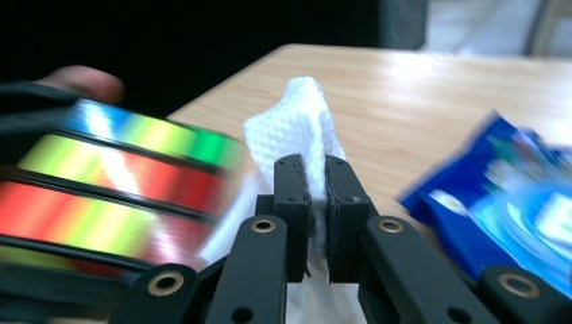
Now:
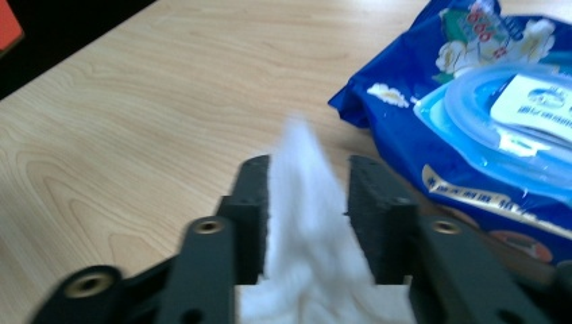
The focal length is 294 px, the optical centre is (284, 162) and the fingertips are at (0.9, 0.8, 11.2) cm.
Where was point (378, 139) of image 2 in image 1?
[442, 238]
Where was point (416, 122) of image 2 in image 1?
[475, 228]
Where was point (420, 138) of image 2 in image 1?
[479, 243]
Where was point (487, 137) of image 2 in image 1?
[534, 247]
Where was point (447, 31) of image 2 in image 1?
[496, 151]
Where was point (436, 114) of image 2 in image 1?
[491, 222]
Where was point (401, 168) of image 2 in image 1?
[462, 264]
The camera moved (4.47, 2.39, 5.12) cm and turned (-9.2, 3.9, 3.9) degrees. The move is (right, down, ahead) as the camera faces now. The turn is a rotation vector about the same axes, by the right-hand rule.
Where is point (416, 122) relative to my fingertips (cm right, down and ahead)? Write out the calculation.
Same point in image 1: (475, 228)
Lens distortion: small
With the camera's turn undone = (475, 228) rotated by (9.2, -3.9, -3.9) degrees = (447, 167)
Shift in y = 167 - 122 = 45 px
Pixels from centre = 167 - 162 = 5 px
Depth = (focal length × move down - pixels from centre × move ahead) / shift = (294 × 2.39 - 5 × 5.12) / 45 = (702.66 - 25.6) / 45 = 677.06 / 45 = 15.0 cm
Right of the camera = (x - centre x) × depth / focal length = (416 - 284) × 15.0 / 294 = 6.7 cm
Down from the camera = (y - centre y) × depth / focal length = (122 - 162) × 15.0 / 294 = -2.0 cm
Offset = (right, down, depth) - fingertips = (6.7, -2.0, 15.0) - (0.9, 0.8, 11.2) = (5.8, -2.8, 3.8) cm
Would closing now pinch that exact spot? no
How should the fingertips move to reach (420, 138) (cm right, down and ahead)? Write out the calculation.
Same point in image 1: (479, 243)
Lens distortion: small
With the camera's turn undone = (479, 243) rotated by (9.2, -3.9, -3.9) degrees = (450, 180)
Shift in y = 180 - 138 = 42 px
Pixels from centre = 180 - 162 = 18 px
Depth = (focal length × move down - pixels from centre × move ahead) / shift = (294 × 2.39 - 18 × 5.12) / 42 = (702.66 - 92.16) / 42 = 610.5 / 42 = 14.5 cm
Right of the camera = (x - centre x) × depth / focal length = (420 - 284) × 14.5 / 294 = 6.7 cm
Down from the camera = (y - centre y) × depth / focal length = (138 - 162) × 14.5 / 294 = -1.2 cm
Offset = (right, down, depth) - fingertips = (6.7, -1.2, 14.5) - (0.9, 0.8, 11.2) = (5.8, -2.0, 3.3) cm
Would closing now pinch that exact spot? no
